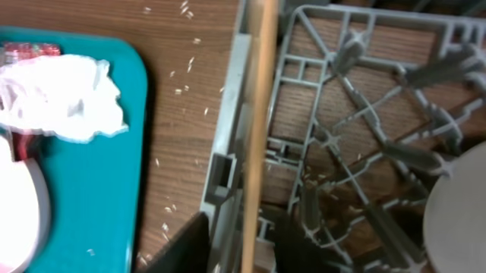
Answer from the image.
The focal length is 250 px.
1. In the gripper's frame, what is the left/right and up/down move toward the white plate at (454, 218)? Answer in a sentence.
You'd move 125 millimeters right and 32 millimeters down.
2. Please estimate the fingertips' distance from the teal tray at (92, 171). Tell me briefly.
About 255 millimeters straight-line.
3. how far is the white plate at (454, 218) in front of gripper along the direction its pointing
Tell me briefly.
About 39 millimeters, forward only.
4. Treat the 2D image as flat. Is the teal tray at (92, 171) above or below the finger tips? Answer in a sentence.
The teal tray at (92, 171) appears above the finger tips in the 2D image.
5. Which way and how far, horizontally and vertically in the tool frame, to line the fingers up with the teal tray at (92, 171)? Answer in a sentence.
The gripper should go 173 millimeters left and 84 millimeters down.
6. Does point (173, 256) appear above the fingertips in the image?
No.
